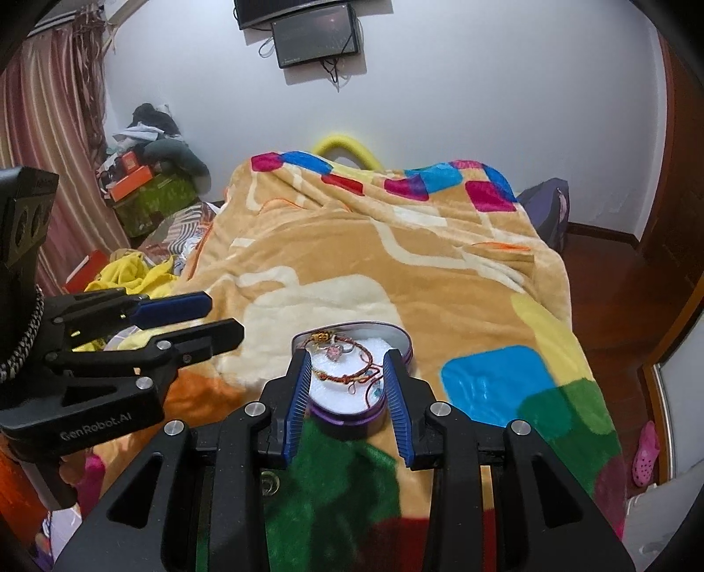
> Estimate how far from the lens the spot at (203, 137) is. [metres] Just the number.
1.34
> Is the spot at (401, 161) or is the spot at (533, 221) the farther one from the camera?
spot at (401, 161)
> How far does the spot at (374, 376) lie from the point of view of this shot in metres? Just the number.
0.20
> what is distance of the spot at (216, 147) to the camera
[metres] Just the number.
1.38
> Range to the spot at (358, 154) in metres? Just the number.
1.26
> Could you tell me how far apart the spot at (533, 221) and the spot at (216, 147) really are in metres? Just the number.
1.80
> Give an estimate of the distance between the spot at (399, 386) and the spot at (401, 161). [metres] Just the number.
1.40
